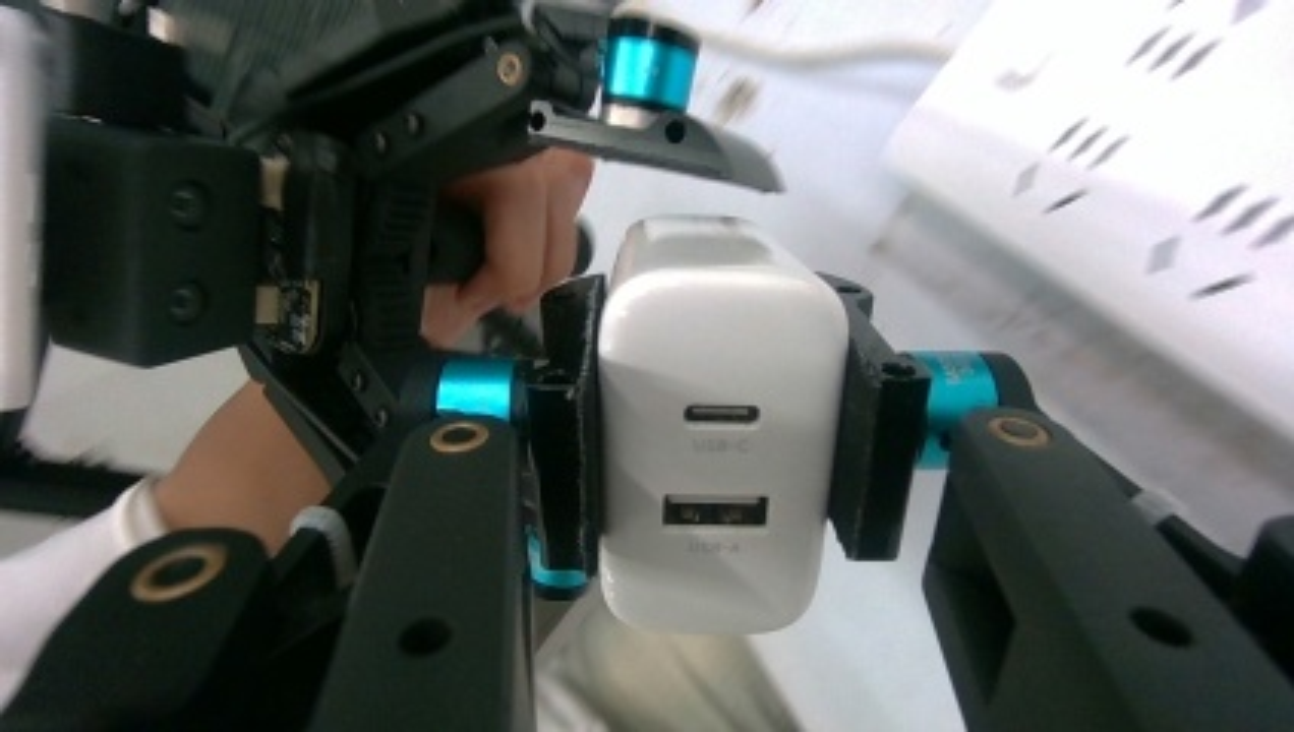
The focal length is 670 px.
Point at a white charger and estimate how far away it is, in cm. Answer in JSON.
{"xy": [724, 327], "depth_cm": 8.6}
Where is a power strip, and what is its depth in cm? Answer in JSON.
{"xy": [1094, 135], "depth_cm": 16.7}
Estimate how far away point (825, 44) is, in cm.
30.7
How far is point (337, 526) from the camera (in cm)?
7.1
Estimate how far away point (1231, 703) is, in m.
0.045
